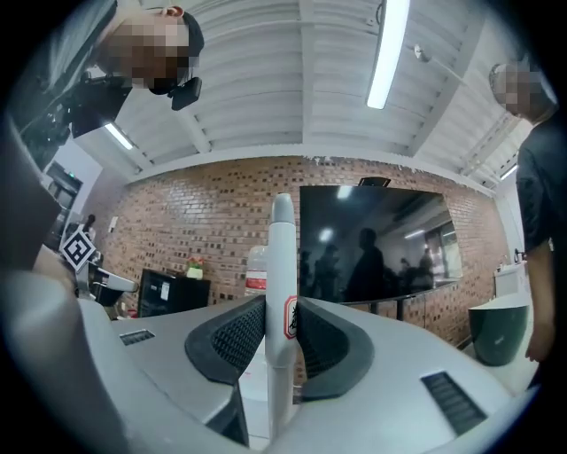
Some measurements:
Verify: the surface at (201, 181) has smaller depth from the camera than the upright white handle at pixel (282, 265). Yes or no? No.
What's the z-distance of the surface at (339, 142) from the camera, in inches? 69.8 in.
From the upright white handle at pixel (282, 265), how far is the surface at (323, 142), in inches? 88.6 in.
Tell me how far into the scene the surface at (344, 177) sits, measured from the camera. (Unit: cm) 138.6 cm.
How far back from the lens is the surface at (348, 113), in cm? 134.5 cm.
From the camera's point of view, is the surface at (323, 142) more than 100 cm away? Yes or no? Yes.
